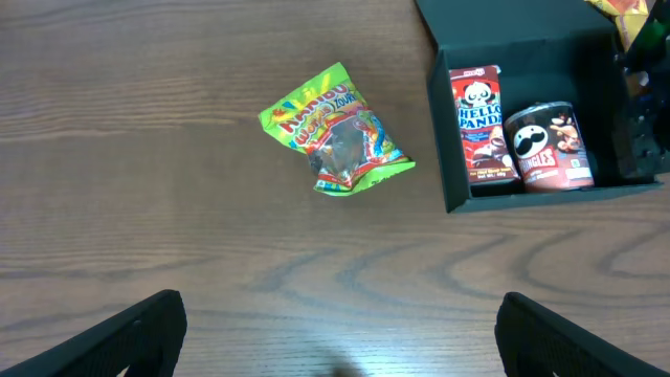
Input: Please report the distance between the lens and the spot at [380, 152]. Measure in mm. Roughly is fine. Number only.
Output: 419
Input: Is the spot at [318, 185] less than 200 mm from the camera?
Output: no
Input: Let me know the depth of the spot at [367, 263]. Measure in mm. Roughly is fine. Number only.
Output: 416
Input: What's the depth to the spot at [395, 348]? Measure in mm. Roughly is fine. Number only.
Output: 392
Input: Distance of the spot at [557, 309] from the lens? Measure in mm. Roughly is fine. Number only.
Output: 391
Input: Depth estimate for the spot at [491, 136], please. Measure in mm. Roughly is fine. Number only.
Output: 386
